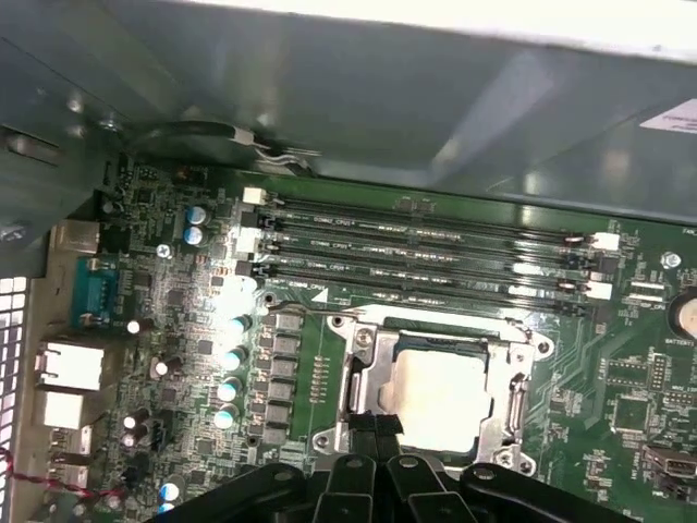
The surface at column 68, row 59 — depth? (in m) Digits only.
0.101

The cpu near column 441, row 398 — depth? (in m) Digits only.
0.191

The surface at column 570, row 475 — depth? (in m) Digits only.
0.200

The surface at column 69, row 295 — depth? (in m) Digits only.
0.183

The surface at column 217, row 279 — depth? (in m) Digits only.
0.198

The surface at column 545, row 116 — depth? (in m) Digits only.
0.097

